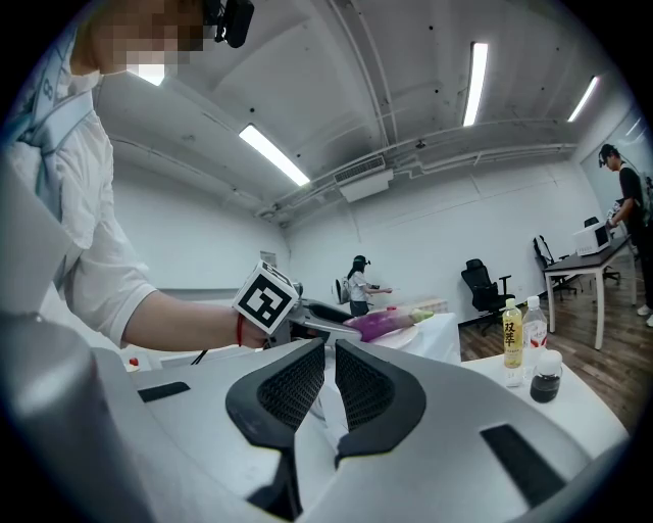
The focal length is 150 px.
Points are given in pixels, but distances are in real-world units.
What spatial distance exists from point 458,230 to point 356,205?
2.076 meters

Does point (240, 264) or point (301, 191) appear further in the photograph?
point (301, 191)

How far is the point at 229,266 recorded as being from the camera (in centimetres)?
229.5

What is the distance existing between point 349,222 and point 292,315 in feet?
10.412

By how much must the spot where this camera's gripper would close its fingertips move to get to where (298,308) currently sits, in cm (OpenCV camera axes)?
(-3.9, 2.3, 13.3)

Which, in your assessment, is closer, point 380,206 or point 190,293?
point 190,293

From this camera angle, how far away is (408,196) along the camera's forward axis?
2.743 metres

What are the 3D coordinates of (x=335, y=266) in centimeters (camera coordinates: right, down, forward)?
(16.7, 9.1, 324.8)

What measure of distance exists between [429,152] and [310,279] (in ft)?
11.906

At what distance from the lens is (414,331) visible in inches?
8.59

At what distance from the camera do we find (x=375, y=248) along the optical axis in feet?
9.670

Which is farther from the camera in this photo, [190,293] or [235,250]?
[235,250]

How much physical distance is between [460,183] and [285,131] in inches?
130.25

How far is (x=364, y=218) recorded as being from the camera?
3.084m

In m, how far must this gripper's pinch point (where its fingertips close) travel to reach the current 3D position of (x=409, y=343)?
0.171

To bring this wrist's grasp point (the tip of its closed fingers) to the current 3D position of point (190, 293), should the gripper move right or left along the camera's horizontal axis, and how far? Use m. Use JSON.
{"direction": "left", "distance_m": 1.866}

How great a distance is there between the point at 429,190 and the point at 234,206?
381.2cm

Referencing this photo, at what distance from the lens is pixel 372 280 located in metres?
2.917

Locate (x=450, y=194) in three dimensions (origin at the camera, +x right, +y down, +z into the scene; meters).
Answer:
(2.391, -1.306, 2.389)

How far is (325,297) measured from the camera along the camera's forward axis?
10.678 ft

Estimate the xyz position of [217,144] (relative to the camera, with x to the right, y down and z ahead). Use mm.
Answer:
(-1549, -1661, 1596)

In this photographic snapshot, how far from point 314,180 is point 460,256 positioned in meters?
2.864

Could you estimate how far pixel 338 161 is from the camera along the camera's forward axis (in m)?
2.634

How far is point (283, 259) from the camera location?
3.553m

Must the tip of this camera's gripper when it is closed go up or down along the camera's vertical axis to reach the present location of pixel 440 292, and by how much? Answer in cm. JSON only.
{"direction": "down", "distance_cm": 49.6}
